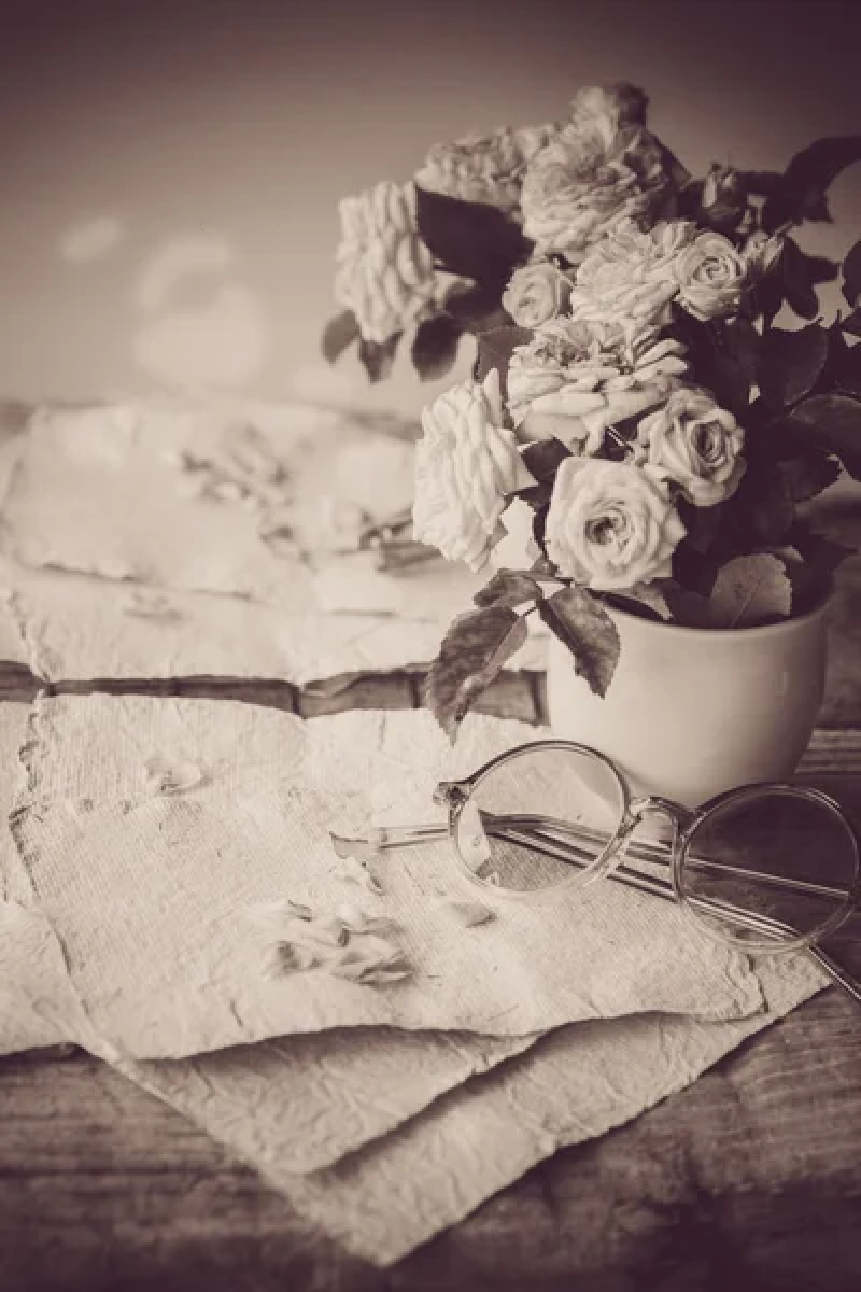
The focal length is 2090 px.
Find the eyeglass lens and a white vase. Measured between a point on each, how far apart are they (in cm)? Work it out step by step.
Eyeglass lens: at (539, 819), depth ~ 61.8 cm
White vase: at (698, 703), depth ~ 58.7 cm
Difference across the image ~ 5.6 cm
Depth difference = 61.8 - 58.7 = 3.1 cm
Total distance = sqrt(difference across the image**2 + depth difference**2) = sqrt(5.6**2 + 3.1**2) = 6.4 cm
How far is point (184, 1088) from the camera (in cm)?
51.8
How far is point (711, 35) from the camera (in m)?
0.821
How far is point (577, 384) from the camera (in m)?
0.541
